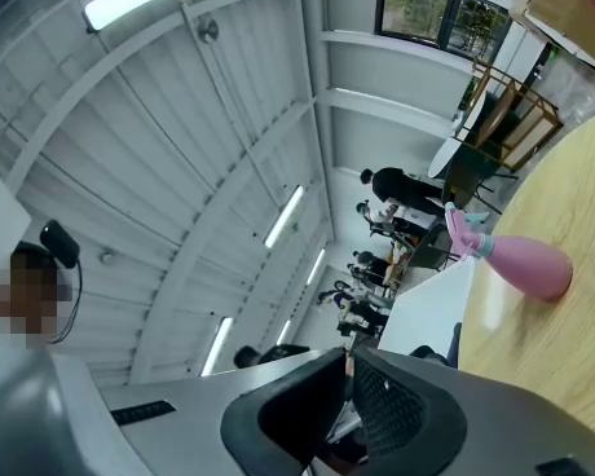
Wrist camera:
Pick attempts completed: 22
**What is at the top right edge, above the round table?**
It looks like part of a cardboard box.

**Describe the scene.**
The view is tilted sideways in a large room with a pale ribbed ceiling and long strip lights. A spray bottle stands on a round wooden table at the right, and several people are gathered around tables in the background. Dark gripper jaws are at the bottom of the picture.

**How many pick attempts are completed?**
22 pick attempts have been completed.

**At what distance from the camera does pixel (313, 285) appear? (Unit: cm)**
394

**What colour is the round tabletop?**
Light yellowish wood.

**Is pixel (232, 280) less than 100 centimetres from the camera? (yes/no)**
No.

